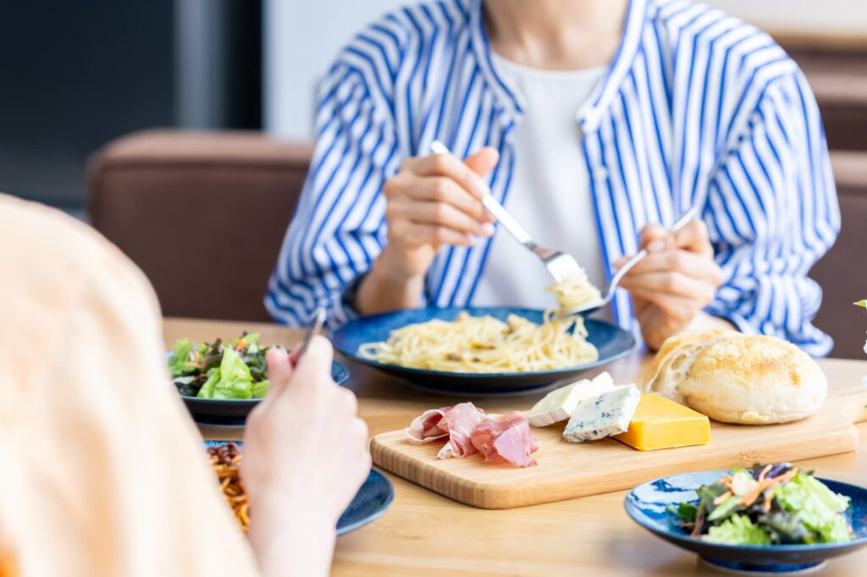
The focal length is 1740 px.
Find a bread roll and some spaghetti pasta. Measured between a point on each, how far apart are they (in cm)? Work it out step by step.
Bread roll: pixel (737, 376), depth ≈ 135.0 cm
Spaghetti pasta: pixel (495, 339), depth ≈ 157.4 cm
Gap in the image plane ≈ 18.2 cm
Depth gap = 157.4 − 135.0 = 22.4 cm
Straight-line distance = √(gap in the image plane² + depth gap²) = √(18.2² + 22.4²) = 28.9 cm
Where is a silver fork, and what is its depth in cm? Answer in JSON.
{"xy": [521, 236], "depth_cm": 164.0}
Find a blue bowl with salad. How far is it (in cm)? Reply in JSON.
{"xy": [224, 377], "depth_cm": 138.9}
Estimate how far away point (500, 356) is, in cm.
152.7
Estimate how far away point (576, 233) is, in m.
1.871
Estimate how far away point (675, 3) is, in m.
1.924
